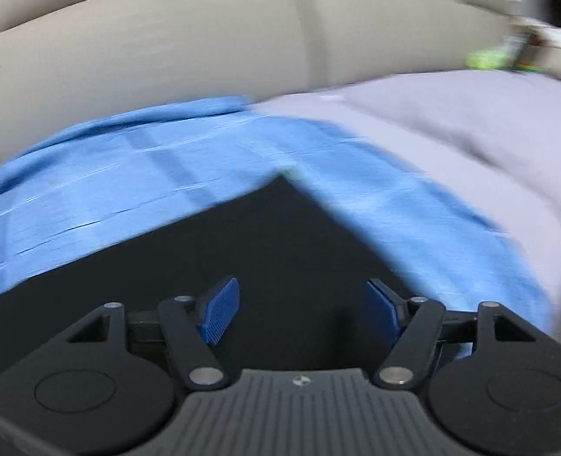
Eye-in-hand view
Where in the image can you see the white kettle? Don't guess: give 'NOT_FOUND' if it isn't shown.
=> NOT_FOUND
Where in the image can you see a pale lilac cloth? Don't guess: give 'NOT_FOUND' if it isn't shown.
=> (459, 131)
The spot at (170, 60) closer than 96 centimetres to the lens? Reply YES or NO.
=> YES
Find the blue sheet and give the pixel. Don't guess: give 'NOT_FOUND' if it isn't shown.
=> (88, 196)
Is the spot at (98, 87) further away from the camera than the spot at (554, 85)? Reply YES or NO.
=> NO
